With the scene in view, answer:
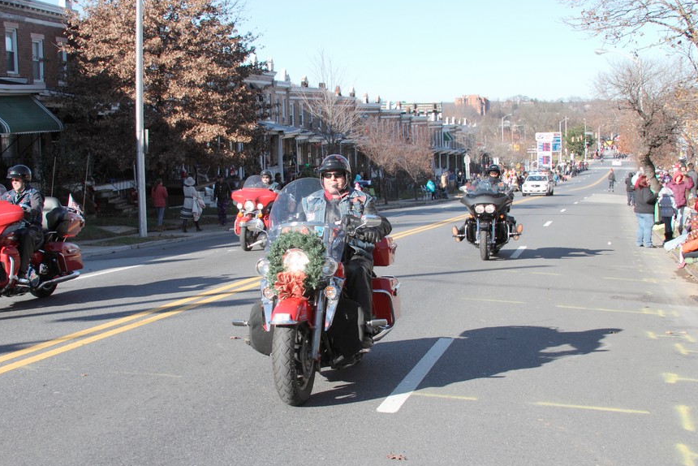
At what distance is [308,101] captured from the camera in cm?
5478

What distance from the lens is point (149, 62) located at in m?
28.1

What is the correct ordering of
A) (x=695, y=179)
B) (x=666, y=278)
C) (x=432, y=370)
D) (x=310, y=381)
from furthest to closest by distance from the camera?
(x=695, y=179) > (x=666, y=278) > (x=432, y=370) > (x=310, y=381)

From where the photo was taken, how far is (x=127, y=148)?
94.4 feet

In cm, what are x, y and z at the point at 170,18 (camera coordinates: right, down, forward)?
(-660, -796, 2926)

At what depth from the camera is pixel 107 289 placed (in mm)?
12158

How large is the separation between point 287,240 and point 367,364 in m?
2.05

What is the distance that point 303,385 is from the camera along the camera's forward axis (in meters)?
5.92

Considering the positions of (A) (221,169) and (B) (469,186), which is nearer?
(B) (469,186)

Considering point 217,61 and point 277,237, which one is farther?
point 217,61

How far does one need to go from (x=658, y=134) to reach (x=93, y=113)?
28.7 m

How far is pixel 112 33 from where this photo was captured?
2808cm

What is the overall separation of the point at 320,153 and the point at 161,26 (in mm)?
30225

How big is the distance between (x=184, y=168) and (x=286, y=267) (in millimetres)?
34142

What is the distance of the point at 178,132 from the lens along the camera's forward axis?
28801 mm

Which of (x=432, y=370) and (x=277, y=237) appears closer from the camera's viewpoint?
(x=277, y=237)

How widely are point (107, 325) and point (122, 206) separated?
72.3 feet

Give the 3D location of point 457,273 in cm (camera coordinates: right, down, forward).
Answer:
(194, 72, 1429)

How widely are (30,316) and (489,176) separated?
1008 centimetres

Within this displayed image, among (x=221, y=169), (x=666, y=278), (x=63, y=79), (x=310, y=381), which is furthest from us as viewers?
(x=221, y=169)

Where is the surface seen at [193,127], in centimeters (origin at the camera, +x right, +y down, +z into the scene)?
(-562, -380, 2860)

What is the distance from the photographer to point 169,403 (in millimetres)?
6091

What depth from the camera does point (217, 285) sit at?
491 inches
